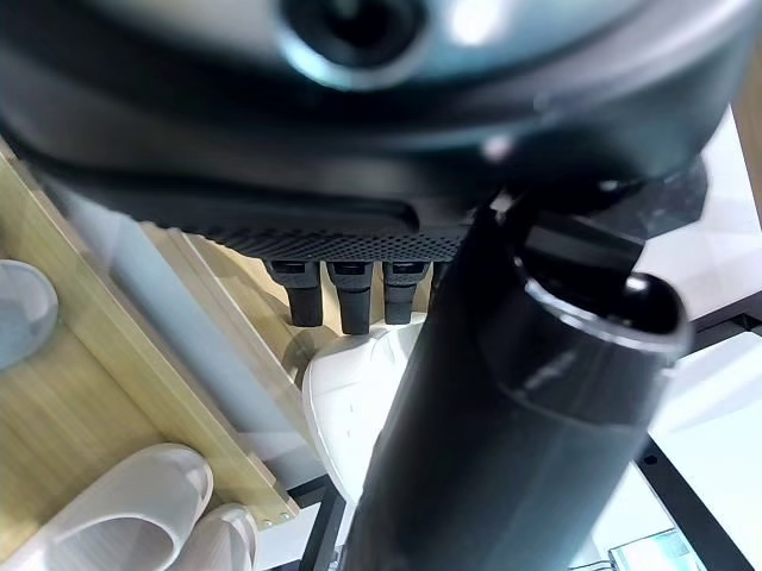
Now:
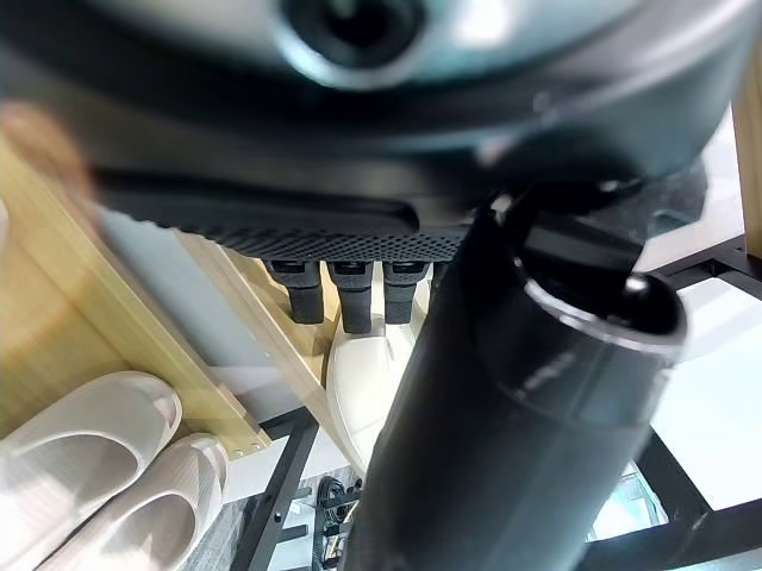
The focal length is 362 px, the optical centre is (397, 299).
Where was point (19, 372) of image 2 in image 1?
[61, 453]
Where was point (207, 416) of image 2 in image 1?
[237, 486]
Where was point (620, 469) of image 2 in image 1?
on the gripper
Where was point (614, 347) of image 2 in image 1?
on the gripper
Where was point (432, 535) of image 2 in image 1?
on the gripper
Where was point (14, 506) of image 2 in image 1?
out of view
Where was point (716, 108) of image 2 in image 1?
on the gripper
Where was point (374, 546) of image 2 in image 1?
on the gripper
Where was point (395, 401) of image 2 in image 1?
on the gripper
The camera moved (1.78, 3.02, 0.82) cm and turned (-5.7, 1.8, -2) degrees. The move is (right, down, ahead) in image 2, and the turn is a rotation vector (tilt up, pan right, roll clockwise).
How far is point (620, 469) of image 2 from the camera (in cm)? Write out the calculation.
Match in image 1: it moves with the camera, so can't triangulate
Depth ≈ 6.0 cm
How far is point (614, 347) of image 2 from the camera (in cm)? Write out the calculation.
Match in image 1: it moves with the camera, so can't triangulate
Depth ≈ 4.8 cm
